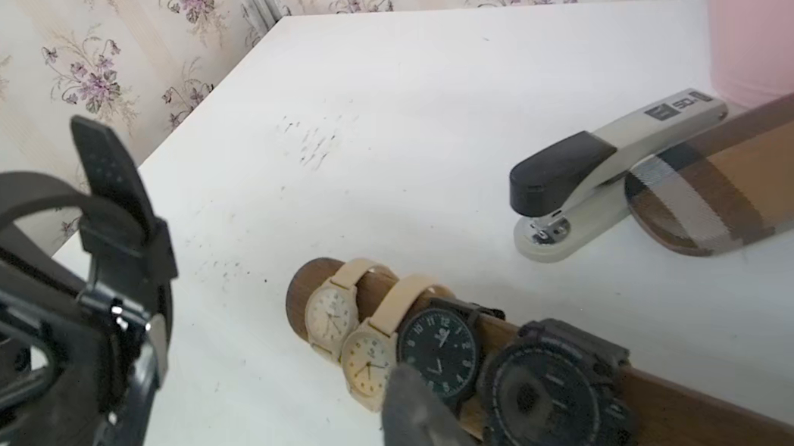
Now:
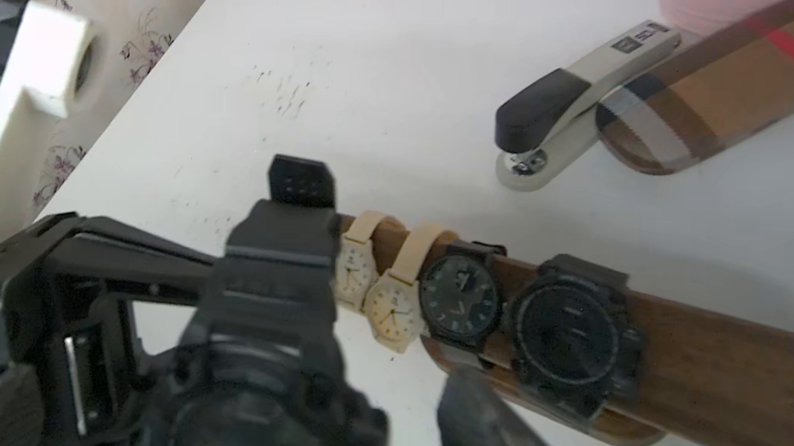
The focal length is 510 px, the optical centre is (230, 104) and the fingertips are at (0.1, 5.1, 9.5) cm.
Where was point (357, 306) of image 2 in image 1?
[334, 355]
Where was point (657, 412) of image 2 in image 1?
out of view
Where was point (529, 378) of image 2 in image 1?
out of view
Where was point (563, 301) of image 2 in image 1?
[544, 368]
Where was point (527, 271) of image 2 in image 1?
[511, 332]
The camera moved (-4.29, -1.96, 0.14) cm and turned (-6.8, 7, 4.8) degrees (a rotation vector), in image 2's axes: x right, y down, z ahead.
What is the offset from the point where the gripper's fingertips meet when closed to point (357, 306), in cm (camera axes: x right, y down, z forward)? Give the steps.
Same point in image 1: (334, 355)
Lens distortion: small
With the camera's turn undone = (334, 355) rotated by (6.8, -7, -4.8) degrees = (284, 274)
Parallax in x = 284 - 357 = -73 px
Pixels from centre = 284 - 230 = 54 px
Depth = (focal length · move right - pixels from centre · move ahead) / parallax = (510 · (-4.29) - 54 · 0.14) / (-73) = (-2187.9 - 7.56) / (-73) = -2195.46 / (-73) = 30.1 cm
Right of the camera ≈ 7.5 cm
Down from the camera ≈ 11.1 cm
From the fingertips = (right, down, depth) - fingertips = (7.5, 11.1, 30.1) - (0.1, 5.1, 9.5) = (7.4, 6.0, 20.6) cm
Would closing now pinch that exact spot? no
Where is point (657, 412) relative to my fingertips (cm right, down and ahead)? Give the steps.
Same point in image 1: out of view, so can't triangulate
Estimated depth ≈ 21.0 cm
Right of the camera ≈ 17.6 cm
Down from the camera ≈ 11.9 cm
From the fingertips = (right, down, depth) - fingertips = (17.6, 11.9, 21.0) - (0.1, 5.1, 9.5) = (17.5, 6.8, 11.5) cm
Would closing now pinch that exact spot? no
